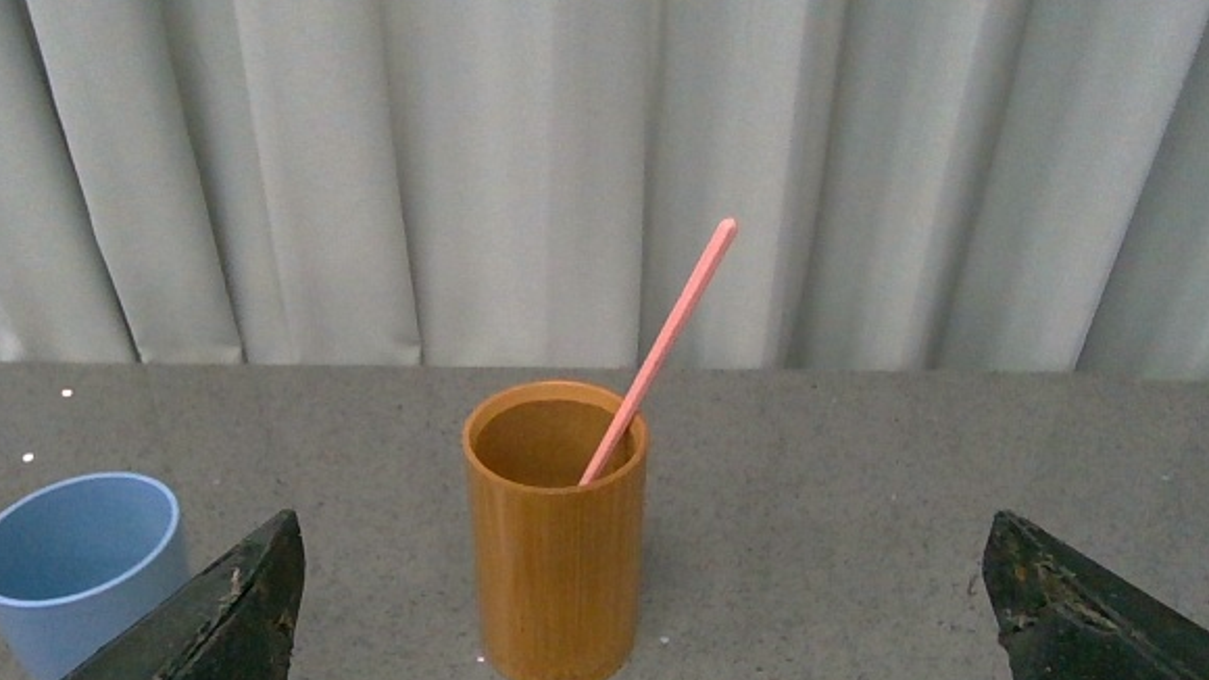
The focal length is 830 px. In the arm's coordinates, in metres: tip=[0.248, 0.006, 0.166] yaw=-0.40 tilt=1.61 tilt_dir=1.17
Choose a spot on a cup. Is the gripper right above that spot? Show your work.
Cup: at (555, 539)
Spot straight below the gripper: below the image
Offset right in the image ~ -0.015 m
Offset up in the image ~ 0.192 m
Image right, in the arm's axes = (cos(yaw), sin(yaw)) = (cos(-0.40), sin(-0.40)) = (0.921, -0.389)
Image up, in the arm's axes = (-sin(yaw), cos(yaw)) = (0.389, 0.921)
Move = offset right * image right + offset up * image up = -0.015 * (0.921, -0.389) + 0.192 * (0.389, 0.921) = (0.061, 0.183) m
New position = tip + move = (0.248, 0.006) + (0.061, 0.183) = (0.309, 0.189) m
Length of the move = sqrt(0.061**2 + 0.183**2) = 0.193 m
Lined up (within 0.02 m)? 0.193 >= 0.02, so no
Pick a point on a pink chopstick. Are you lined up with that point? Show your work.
Pink chopstick: at (709, 261)
Spot straight below the gripper: below the image
Offset right in the image ~ 0.054 m
Offset up in the image ~ 0.256 m
Image right, in the arm's axes = (cos(yaw), sin(yaw)) = (cos(-0.40), sin(-0.40)) = (0.921, -0.389)
Image up, in the arm's axes = (-sin(yaw), cos(yaw)) = (0.389, 0.921)
Move = offset right * image right + offset up * image up = 0.054 * (0.921, -0.389) + 0.256 * (0.389, 0.921) = (0.149, 0.215) m
New position = tip + move = (0.248, 0.006) + (0.149, 0.215) = (0.397, 0.221) m
Length of the move = sqrt(0.149**2 + 0.215**2) = 0.262 m
Lined up (within 0.02 m)? 0.262 >= 0.02, so no
